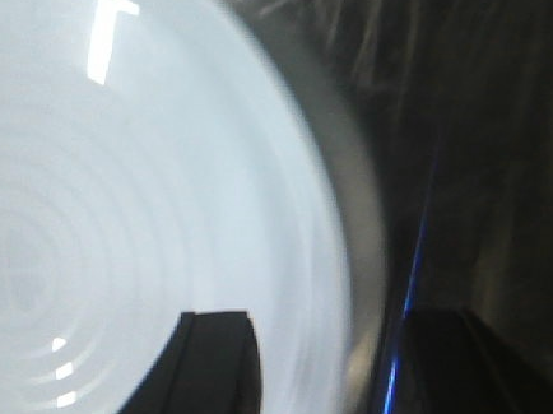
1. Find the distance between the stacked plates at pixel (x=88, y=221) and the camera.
roughly 17.8 centimetres
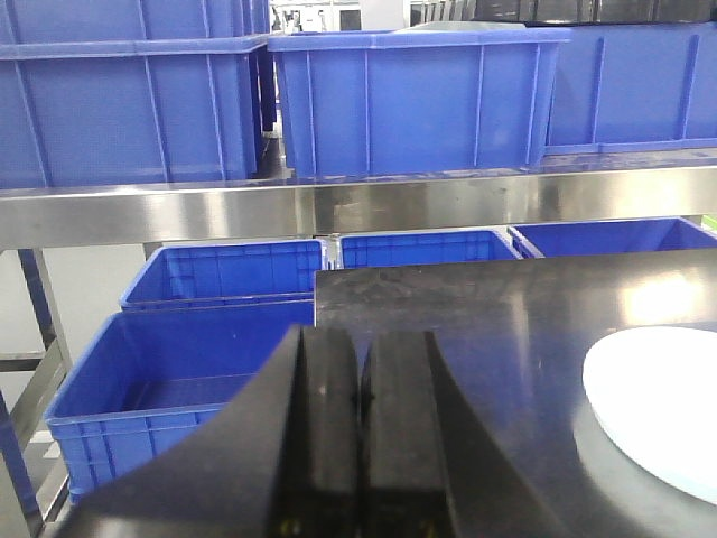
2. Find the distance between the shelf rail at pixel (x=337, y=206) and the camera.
roughly 62.5 centimetres
